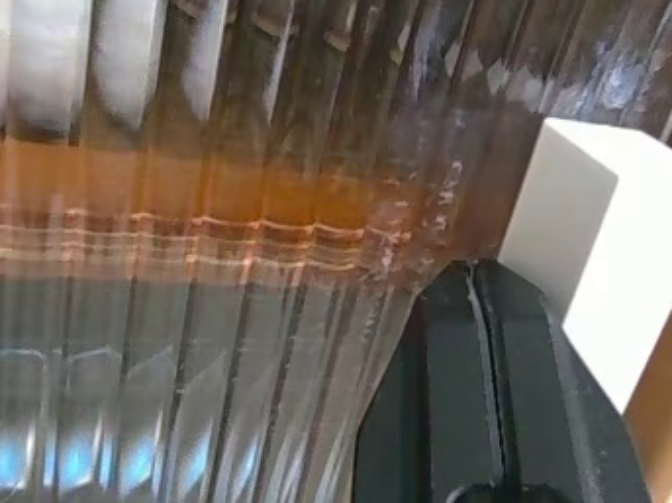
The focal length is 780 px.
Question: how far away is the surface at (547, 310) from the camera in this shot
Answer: Close to 9.3 cm.

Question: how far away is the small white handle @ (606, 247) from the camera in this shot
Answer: Close to 9.0 cm.

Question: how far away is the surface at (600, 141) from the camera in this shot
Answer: Close to 9.9 cm.

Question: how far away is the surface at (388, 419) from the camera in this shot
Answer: Close to 7.1 cm.

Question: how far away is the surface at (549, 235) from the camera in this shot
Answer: Close to 9.8 cm.

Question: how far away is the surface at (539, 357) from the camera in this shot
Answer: Close to 8.6 cm.

